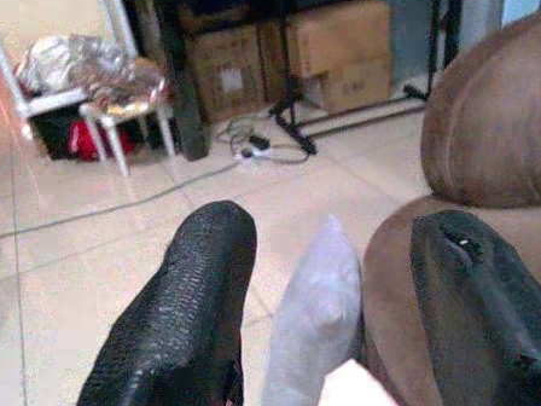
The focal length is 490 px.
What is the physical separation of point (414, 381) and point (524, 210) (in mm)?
407

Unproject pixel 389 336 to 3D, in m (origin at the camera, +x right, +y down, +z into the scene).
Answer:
(0.162, 0.181, 0.666)

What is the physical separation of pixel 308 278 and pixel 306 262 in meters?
0.06

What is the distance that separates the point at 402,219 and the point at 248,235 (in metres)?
0.80

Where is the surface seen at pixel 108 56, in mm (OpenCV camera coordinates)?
(-576, -525, 1784)

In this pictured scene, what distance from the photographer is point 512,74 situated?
0.78m

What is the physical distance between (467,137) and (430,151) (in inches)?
2.88

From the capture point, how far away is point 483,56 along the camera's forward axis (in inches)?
31.88

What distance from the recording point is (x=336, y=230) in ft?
2.88

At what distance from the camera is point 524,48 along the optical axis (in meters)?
0.78

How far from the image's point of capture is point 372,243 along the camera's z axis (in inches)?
33.37

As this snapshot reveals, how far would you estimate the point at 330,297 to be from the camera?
725 mm

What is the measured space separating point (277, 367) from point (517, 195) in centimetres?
50.9

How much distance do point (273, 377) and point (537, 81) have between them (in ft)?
2.16

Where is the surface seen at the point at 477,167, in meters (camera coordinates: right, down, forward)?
(0.354, -0.061, 0.824)

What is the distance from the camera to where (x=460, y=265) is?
7.6 centimetres

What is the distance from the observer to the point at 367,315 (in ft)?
2.37

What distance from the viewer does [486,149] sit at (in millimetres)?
810
